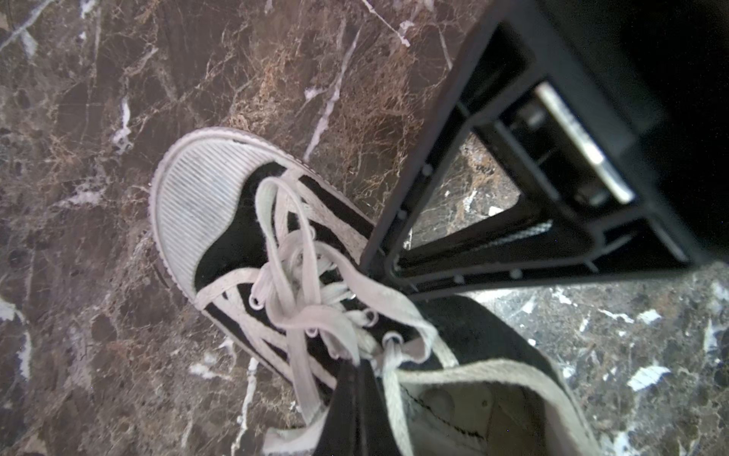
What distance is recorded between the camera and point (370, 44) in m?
0.159

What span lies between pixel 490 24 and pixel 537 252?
0.051m

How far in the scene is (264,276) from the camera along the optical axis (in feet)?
0.399

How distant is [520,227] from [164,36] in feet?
0.712

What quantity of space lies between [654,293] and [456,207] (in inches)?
5.58

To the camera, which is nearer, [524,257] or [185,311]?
[524,257]

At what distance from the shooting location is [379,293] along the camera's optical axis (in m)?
0.091

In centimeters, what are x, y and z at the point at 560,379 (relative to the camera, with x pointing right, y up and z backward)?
(8.3, -5.7, -10.2)

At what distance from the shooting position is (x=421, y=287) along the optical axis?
0.086 meters

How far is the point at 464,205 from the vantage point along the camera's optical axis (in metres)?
0.164

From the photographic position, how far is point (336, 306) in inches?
4.33

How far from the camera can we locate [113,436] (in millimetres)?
166

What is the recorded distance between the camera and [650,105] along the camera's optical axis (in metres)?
0.044

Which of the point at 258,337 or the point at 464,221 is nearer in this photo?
the point at 258,337

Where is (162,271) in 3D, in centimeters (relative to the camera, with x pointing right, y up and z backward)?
(-12.2, -2.6, -16.2)

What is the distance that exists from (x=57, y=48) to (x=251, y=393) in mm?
236

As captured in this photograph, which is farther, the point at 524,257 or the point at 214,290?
the point at 214,290

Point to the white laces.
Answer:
(291, 273)
